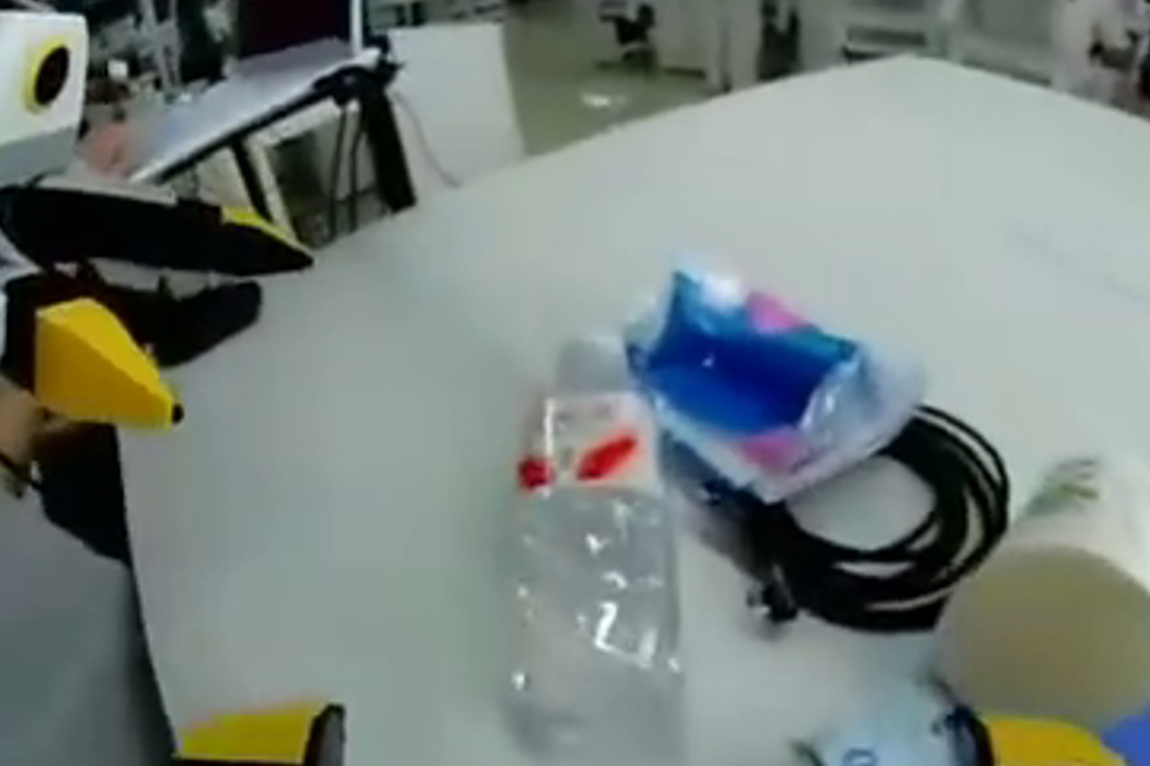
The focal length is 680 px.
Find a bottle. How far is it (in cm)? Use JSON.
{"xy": [595, 522], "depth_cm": 20.3}
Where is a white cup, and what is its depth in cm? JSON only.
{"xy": [1059, 624], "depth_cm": 14.6}
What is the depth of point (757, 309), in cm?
34.9
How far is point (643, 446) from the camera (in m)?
0.23
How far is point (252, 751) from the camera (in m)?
0.08
